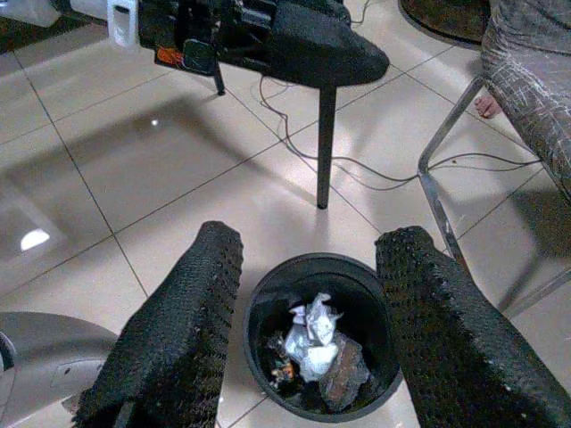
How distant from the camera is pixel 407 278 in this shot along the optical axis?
3.30 inches

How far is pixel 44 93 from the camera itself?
1251 mm

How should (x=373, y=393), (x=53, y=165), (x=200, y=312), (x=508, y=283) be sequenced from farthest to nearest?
(x=53, y=165), (x=508, y=283), (x=373, y=393), (x=200, y=312)

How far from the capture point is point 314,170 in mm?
995

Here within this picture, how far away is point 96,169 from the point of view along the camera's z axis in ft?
3.400

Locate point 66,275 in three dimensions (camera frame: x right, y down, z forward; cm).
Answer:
(-52.0, 15.8, 85.8)

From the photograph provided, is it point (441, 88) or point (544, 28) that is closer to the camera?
point (544, 28)

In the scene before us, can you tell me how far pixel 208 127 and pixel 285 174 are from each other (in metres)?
0.307

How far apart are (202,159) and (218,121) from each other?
0.512 ft

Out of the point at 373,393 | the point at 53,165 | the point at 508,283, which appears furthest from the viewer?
the point at 53,165

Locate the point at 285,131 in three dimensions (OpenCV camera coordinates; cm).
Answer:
(0.1, -23.4, 108.1)

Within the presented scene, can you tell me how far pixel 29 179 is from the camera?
103.0 cm

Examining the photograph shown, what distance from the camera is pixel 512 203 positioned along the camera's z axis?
0.911 metres

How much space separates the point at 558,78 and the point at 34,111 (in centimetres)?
141.7

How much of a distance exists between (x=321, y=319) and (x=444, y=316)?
2.082 feet

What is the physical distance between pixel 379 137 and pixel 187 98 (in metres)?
0.632

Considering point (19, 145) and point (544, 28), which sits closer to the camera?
point (544, 28)

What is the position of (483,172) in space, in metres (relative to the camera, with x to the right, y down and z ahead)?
(0.536, -0.100, 0.969)

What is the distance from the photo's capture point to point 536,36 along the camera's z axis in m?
0.600

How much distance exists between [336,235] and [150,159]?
22.88 inches

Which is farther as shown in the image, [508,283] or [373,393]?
[508,283]

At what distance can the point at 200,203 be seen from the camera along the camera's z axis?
0.950 meters

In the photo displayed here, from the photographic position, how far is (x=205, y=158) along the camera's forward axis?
1037 millimetres
